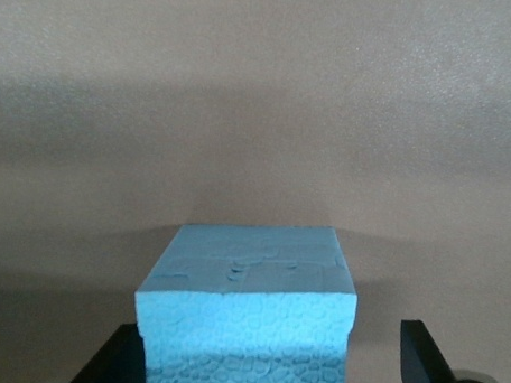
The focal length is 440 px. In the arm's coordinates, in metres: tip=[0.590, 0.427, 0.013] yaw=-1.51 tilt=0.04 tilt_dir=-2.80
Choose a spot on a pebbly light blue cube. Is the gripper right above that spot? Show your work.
Pebbly light blue cube: pixel (248, 307)
Where the gripper would land: (273, 329)
Error right in the image ~ -0.004 m
Error up in the image ~ 0.029 m
Image right, in the arm's axes = (cos(yaw), sin(yaw)) = (cos(-1.51), sin(-1.51)) = (0.061, -0.998)
Image up, in the arm's axes = (-sin(yaw), cos(yaw)) = (0.998, 0.061)
Move = error right * image right + error up * image up = -0.004 * (0.061, -0.998) + 0.029 * (0.998, 0.061) = (0.029, 0.006) m
Target = tip + move = (0.590, 0.427) + (0.029, 0.006) = (0.619, 0.433) m
Length of the move = sqrt(0.029**2 + 0.006**2) = 0.030 m
Lined up (within 0.02 m)? 0.030 >= 0.02, so no
